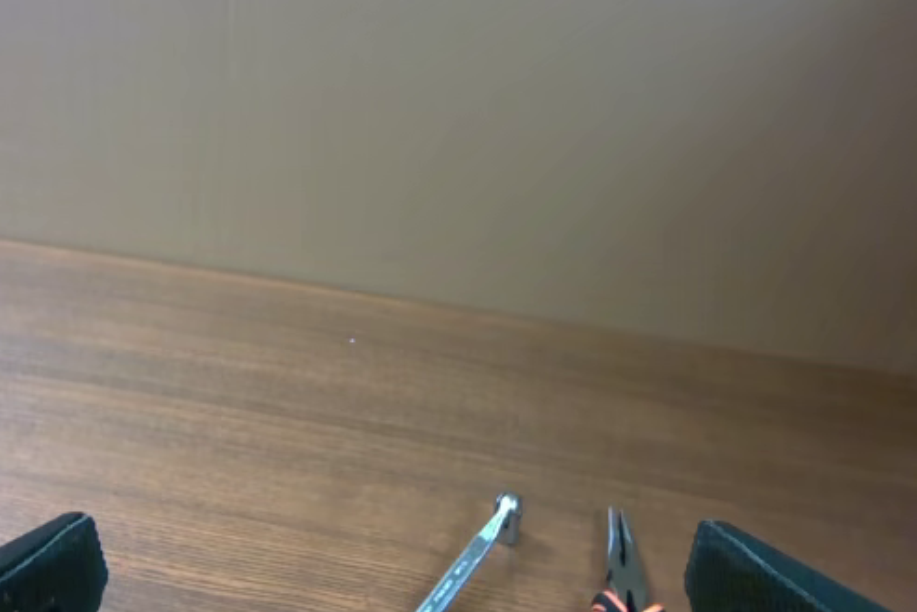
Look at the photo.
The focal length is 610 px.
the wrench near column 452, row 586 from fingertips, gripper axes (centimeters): right: 3 / down: 17 / forward: 15
